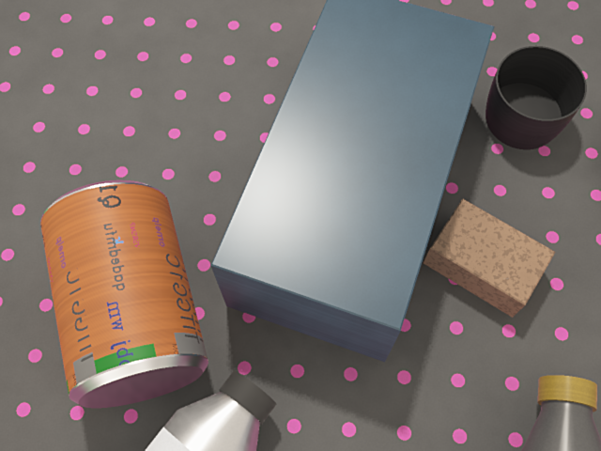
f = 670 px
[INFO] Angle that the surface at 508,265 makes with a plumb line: 90°
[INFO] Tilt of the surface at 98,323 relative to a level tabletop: 14°
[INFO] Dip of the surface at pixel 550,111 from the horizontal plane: 0°
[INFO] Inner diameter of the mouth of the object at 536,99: 2 inches
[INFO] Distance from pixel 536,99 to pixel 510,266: 5 inches
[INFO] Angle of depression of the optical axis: 67°
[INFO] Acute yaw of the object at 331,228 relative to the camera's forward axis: 21°
